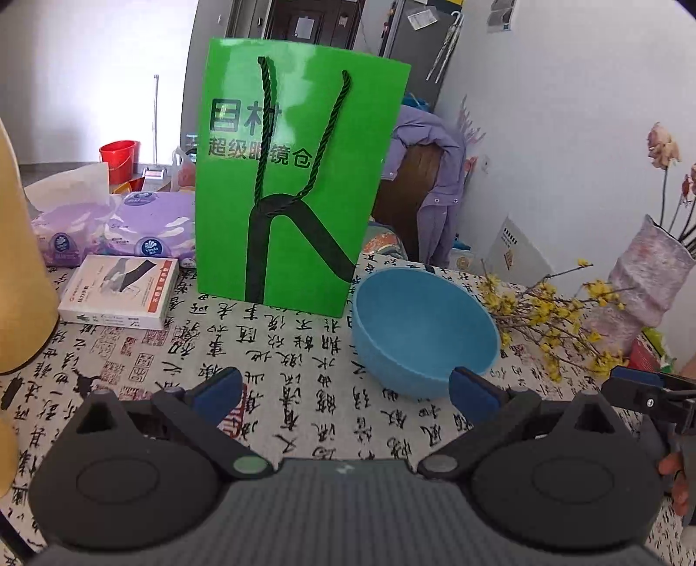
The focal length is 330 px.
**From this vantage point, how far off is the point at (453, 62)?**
Depth: 2.095 m.

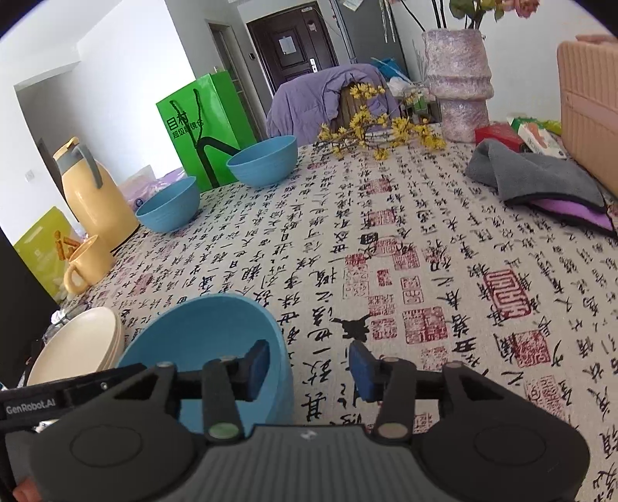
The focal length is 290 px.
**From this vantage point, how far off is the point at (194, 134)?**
Depth: 0.573 m.

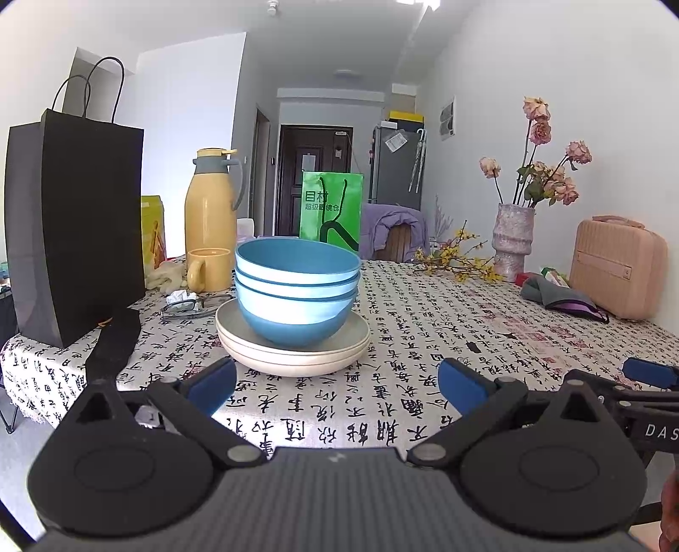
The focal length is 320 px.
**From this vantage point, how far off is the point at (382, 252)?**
Depth: 1.559 m.

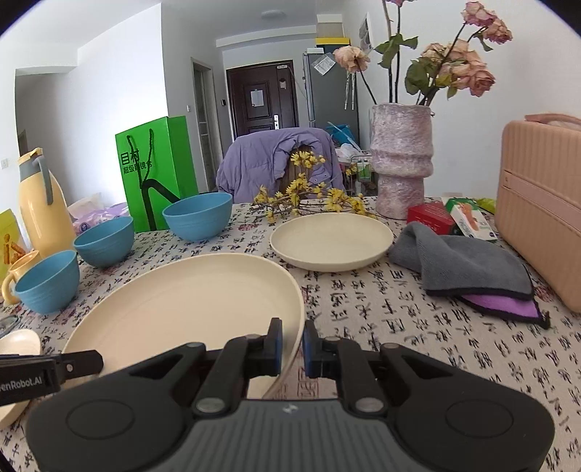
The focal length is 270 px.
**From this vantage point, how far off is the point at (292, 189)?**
Depth: 0.541 m.

